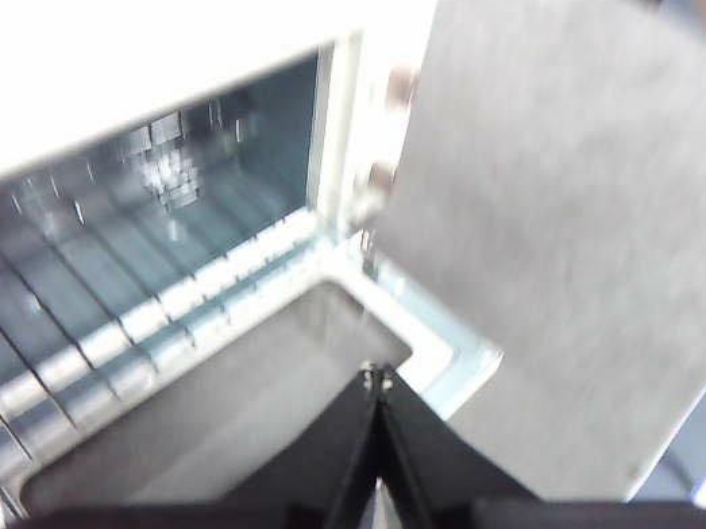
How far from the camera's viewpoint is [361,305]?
46.3 centimetres

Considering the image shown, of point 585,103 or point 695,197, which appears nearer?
point 695,197

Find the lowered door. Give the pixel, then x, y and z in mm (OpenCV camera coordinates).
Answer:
(247, 397), at (-69, 87, 406)

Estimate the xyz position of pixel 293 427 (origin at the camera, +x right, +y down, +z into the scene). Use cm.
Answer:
(-3.8, 10.5, 39.7)

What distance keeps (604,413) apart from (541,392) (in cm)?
4.5

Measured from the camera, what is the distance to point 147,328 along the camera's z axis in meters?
0.381

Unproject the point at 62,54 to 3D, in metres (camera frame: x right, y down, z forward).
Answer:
(-0.128, -0.093, 0.278)

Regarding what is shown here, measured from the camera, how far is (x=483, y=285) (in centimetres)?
49.0

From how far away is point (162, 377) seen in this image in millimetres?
402

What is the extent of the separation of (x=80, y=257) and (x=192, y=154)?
113mm

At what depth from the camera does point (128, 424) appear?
0.387 m

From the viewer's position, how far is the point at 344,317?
0.454m

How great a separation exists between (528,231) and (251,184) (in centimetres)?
24.2

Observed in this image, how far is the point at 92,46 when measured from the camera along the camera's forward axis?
28.5cm

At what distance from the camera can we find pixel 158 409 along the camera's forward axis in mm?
395

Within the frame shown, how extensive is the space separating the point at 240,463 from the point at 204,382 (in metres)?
0.062

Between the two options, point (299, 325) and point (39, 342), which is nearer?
point (39, 342)

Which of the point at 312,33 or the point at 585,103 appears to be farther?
the point at 585,103
